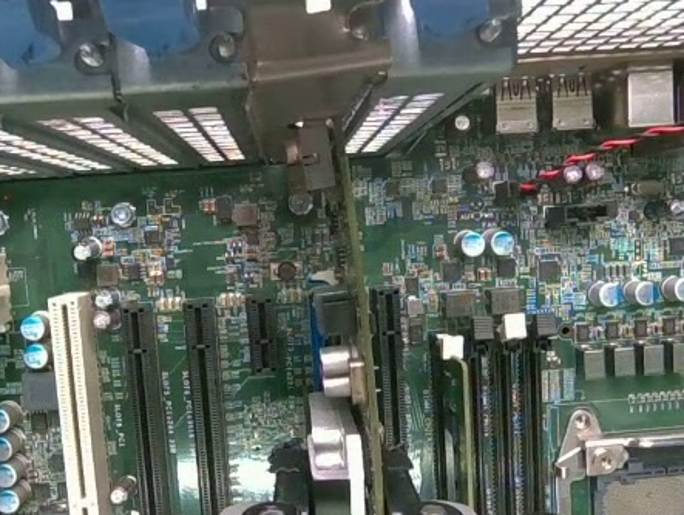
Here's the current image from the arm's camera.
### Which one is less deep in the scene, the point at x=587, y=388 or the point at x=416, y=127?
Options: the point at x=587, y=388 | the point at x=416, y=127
the point at x=416, y=127

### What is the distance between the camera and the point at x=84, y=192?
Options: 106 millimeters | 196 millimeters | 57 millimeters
196 millimeters

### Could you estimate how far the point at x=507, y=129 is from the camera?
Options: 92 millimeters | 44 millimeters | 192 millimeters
192 millimeters

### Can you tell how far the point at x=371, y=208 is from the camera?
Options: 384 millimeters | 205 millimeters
205 millimeters

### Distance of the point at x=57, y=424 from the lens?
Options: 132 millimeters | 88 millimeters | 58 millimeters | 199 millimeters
199 millimeters

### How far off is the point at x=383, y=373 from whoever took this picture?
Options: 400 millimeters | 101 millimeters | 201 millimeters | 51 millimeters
201 millimeters

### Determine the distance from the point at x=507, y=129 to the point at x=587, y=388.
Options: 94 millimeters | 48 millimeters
94 millimeters

